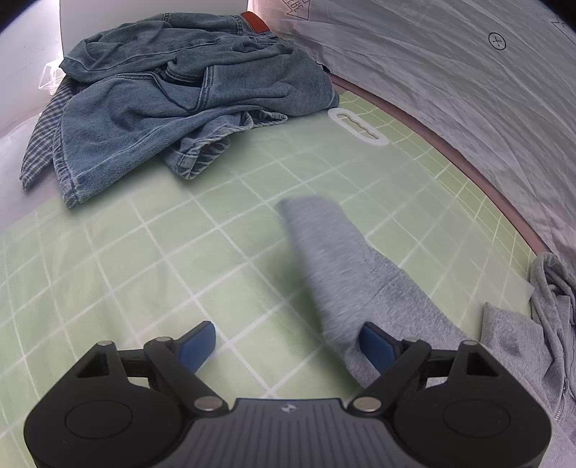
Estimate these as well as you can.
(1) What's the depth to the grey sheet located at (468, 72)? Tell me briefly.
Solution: The camera is separated from the grey sheet located at (468, 72) by 26.6 cm.
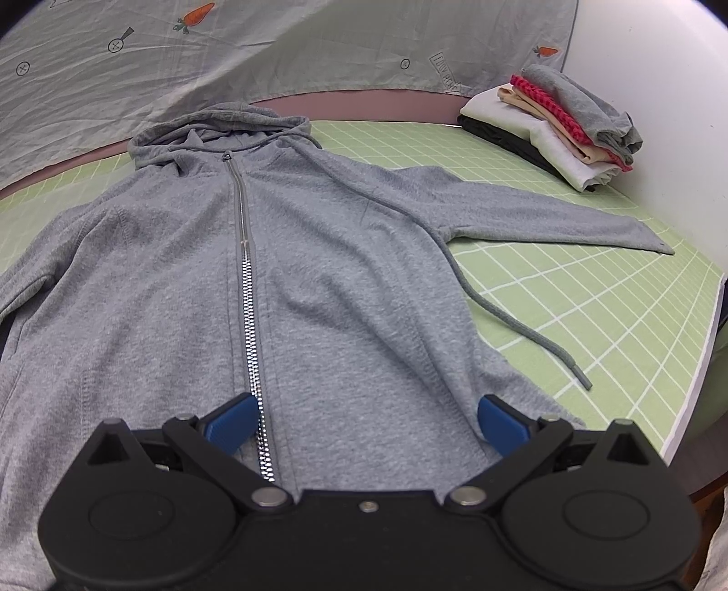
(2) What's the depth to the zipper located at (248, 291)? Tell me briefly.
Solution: The camera is separated from the zipper located at (248, 291) by 19.1 cm.
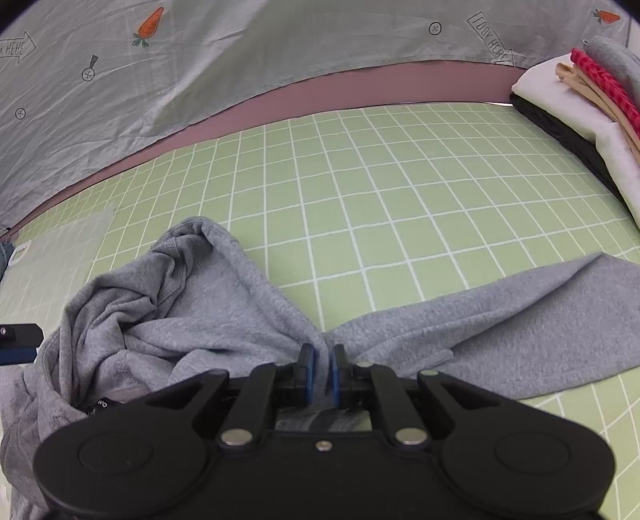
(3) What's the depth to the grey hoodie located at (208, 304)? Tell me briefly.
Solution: The camera is separated from the grey hoodie located at (208, 304) by 21.1 cm.
